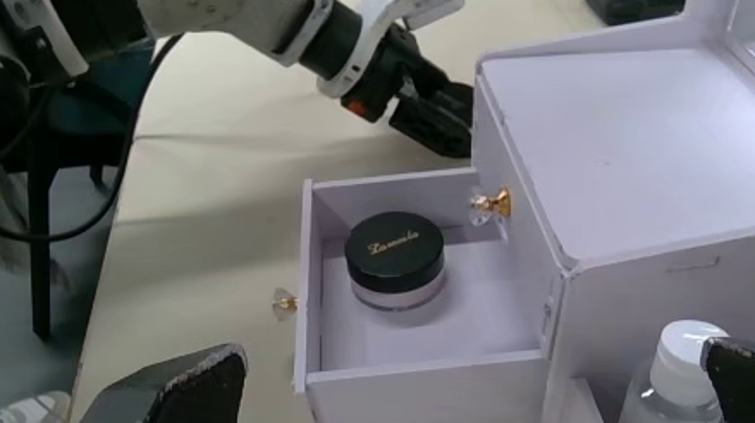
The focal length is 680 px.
the round black compact physical width ... 5.0 centimetres.
closer one (the round black compact, the drawer at [456, 363]) ... The drawer.
measured distance the drawer at [456, 363] to the round black compact at [394, 248] ... 9.5 centimetres.
